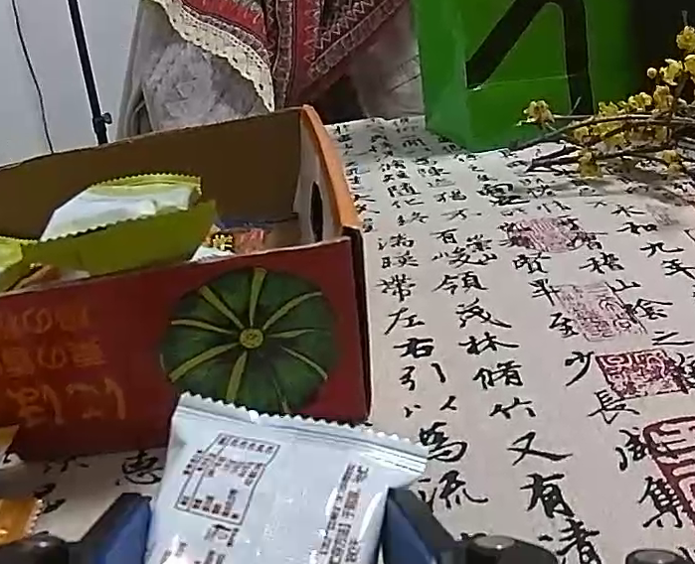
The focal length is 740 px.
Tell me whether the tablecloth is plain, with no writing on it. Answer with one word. No
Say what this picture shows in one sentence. A gripper is at a white packet in front of an open red box of wrapped packets, on a table covered with a calligraphy-print cloth.
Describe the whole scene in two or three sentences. An open red cardboard box with a green pumpkin-like picture on its side sits on a table, holding some wrapped packets, while a white packet is at the gripper in front of it. The table is covered with a pale cloth printed with black Chinese calligraphy and red seal marks. Behind are a green bag or box with a black marking, a branch of yellow flowers, and someone or something draped in patterned fabric.
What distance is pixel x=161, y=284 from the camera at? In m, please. 0.223 m
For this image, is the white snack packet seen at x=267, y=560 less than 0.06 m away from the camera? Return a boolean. false
